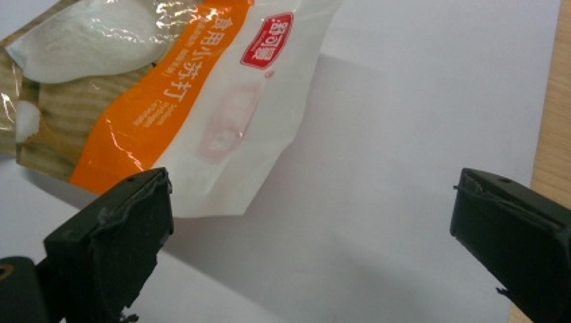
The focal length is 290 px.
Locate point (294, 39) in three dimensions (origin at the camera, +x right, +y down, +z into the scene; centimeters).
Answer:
(0.5, -6.2, 15.0)

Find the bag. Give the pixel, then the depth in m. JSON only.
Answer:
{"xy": [127, 86], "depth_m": 0.150}

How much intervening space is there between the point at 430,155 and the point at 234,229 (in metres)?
0.112

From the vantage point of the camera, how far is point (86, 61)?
154 millimetres

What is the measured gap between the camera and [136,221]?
0.070 m

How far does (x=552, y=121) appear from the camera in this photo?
0.565 ft

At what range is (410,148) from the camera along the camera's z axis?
16.3cm

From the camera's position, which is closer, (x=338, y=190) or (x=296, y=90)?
(x=296, y=90)

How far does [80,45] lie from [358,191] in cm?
17.1

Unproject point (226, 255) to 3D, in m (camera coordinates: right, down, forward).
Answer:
(-0.027, 0.044, 0.137)

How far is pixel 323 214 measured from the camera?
146 millimetres

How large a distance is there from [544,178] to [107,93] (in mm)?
232

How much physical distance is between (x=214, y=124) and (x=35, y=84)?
101 mm

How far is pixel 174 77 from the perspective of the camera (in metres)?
0.158

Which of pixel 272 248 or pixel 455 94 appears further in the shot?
pixel 455 94

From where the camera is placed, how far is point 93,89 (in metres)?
0.146

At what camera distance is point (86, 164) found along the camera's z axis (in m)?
0.131

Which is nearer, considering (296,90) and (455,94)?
(296,90)
